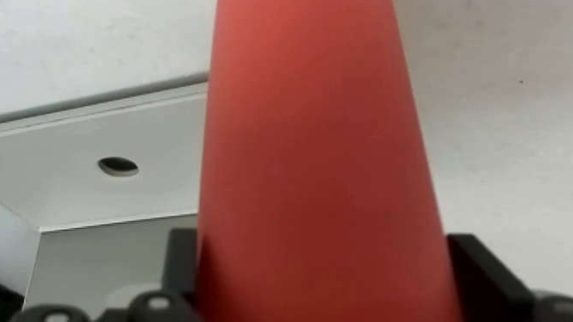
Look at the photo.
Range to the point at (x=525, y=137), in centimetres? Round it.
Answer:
roughly 32 cm
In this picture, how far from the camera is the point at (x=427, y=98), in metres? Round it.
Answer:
roughly 0.30 m
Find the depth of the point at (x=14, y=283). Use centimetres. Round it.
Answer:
roughly 53 cm
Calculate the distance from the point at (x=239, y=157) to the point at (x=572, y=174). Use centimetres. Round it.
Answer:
roughly 24 cm
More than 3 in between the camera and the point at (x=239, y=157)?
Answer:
yes
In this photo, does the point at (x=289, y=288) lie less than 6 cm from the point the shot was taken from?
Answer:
no
